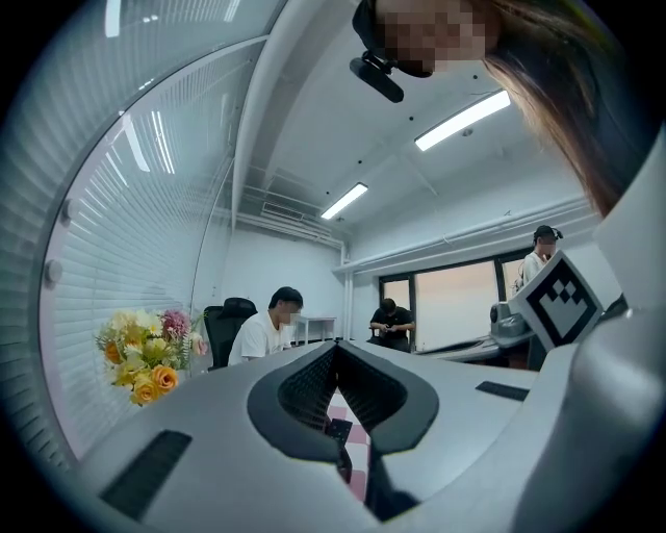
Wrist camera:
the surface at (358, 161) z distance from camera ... 2.38 metres
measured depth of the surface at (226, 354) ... 0.99 metres
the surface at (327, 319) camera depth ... 3.58 metres
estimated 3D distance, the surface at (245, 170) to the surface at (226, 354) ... 2.55 metres
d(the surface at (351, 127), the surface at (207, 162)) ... 1.99 metres
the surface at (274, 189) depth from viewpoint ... 3.07 metres
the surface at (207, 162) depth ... 0.68 metres
